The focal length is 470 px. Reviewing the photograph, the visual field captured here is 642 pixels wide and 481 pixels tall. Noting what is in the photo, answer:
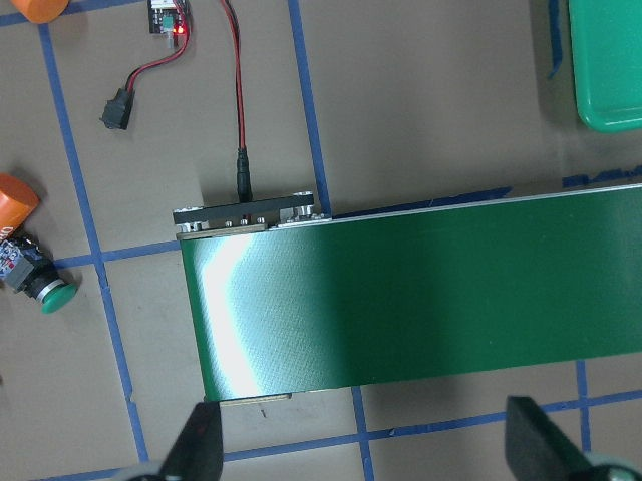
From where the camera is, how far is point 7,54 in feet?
1.472

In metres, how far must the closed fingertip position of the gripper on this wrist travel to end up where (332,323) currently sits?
0.253

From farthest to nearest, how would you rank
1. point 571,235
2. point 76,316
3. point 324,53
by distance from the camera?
point 76,316, point 324,53, point 571,235

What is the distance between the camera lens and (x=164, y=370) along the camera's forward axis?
496 millimetres

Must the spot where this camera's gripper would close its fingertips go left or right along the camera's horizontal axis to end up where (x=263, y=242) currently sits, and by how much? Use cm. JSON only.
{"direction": "left", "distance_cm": 6.5}

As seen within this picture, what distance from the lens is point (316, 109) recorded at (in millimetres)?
457

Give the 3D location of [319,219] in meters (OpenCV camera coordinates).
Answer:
(-0.004, -0.020, 0.414)

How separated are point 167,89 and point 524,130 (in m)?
0.353

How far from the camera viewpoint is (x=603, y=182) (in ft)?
1.533

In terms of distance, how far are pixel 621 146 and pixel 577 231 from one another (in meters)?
0.129

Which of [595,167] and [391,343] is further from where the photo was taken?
[595,167]

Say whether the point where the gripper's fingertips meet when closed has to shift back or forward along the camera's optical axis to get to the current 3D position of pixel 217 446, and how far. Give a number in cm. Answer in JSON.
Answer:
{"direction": "back", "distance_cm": 2.1}

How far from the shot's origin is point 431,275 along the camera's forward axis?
0.408m

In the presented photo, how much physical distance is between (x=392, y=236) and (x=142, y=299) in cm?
26.9

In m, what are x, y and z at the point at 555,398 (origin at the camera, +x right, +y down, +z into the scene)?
(0.250, 0.169, 0.502)

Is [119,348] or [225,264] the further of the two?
[119,348]

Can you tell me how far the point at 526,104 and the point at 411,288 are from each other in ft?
0.718

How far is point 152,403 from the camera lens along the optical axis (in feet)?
1.645

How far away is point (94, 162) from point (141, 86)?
90 millimetres

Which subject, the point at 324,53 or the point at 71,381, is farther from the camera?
the point at 71,381

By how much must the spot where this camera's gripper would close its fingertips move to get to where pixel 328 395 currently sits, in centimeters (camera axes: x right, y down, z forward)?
(-0.7, 10.7, 34.1)

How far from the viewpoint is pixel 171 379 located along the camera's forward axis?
49.7 centimetres

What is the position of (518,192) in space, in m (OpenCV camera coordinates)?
(0.196, -0.050, 0.469)

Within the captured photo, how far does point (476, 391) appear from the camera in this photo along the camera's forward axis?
501 millimetres

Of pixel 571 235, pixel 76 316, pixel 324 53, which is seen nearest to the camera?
pixel 571 235

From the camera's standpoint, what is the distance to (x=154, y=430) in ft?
1.659

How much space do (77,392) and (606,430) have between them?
576 millimetres
